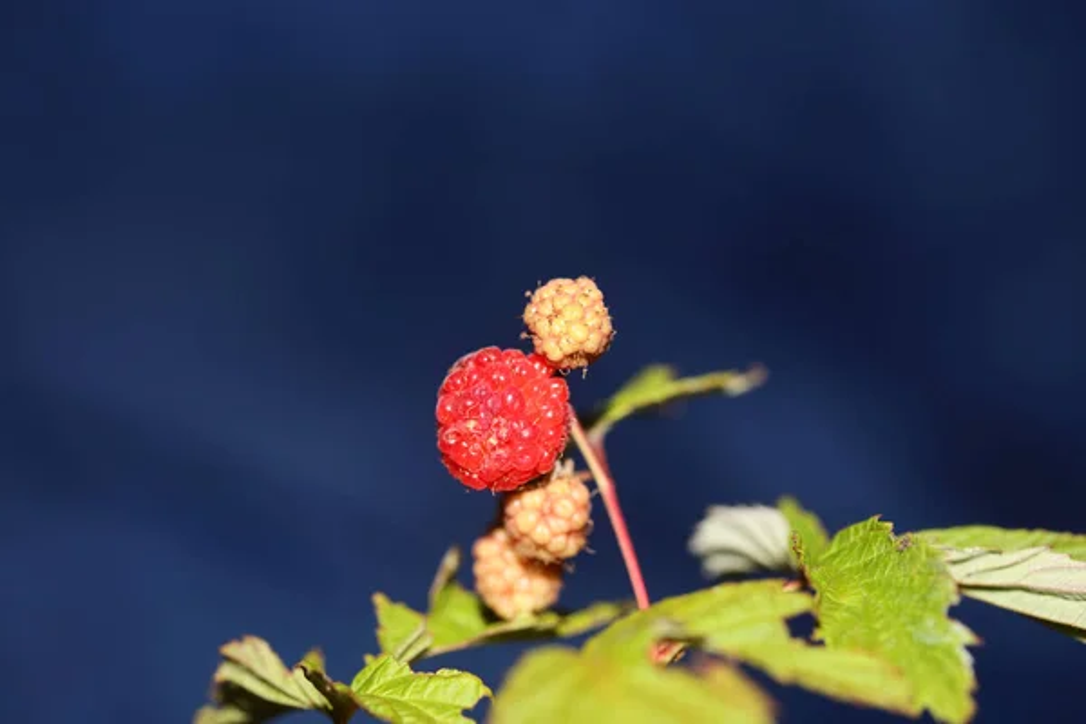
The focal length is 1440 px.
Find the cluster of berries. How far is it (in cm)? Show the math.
Position in the image: (523, 444)
Edge pixels: (509, 618), (549, 281)
Size in pixels = sqrt((549 - 509)^2 + (618 - 281)^2) = 339 px
Physical size ≈ 3.4 cm
Distance from the camera = focal length * physical size / size in pixels = 1440 * 3.4 / 339 = 14.4 cm
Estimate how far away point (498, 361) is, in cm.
14.9
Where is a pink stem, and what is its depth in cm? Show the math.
Position in the image: (610, 505)
Edge pixels: (571, 408), (647, 607)
Size in pixels = sqrt((647 - 571)^2 + (607 - 408)^2) = 213 px
Physical size ≈ 2.2 cm
Distance from the camera = focal length * physical size / size in pixels = 1440 * 2.2 / 213 = 14.9 cm
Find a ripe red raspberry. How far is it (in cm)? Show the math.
Position in the image: (502, 419)
Edge pixels: (480, 489), (522, 352)
Size in pixels = sqrt((522 - 480)^2 + (489 - 352)^2) = 143 px
Physical size ≈ 1.4 cm
Distance from the camera = focal length * physical size / size in pixels = 1440 * 1.4 / 143 = 14.1 cm
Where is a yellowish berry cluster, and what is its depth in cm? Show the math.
Position in the image: (513, 578)
Edge pixels: (473, 547), (549, 607)
Size in pixels = sqrt((549 - 473)^2 + (607 - 547)^2) = 97 px
Physical size ≈ 1.1 cm
Distance from the camera = focal length * physical size / size in pixels = 1440 * 1.1 / 97 = 16.3 cm
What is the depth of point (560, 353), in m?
0.14
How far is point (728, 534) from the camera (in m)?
0.17
